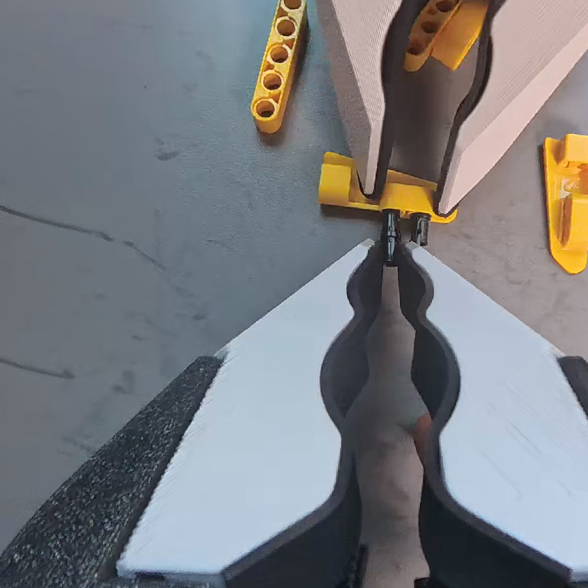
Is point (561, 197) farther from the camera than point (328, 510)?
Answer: yes
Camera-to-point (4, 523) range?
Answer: 15.3 centimeters
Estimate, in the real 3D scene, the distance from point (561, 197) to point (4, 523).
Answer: 17.0 centimeters
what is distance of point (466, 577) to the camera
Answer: 6.9 centimeters
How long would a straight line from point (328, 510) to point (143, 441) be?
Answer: 3.0 centimeters
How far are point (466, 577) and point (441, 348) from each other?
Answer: 3.8 centimeters
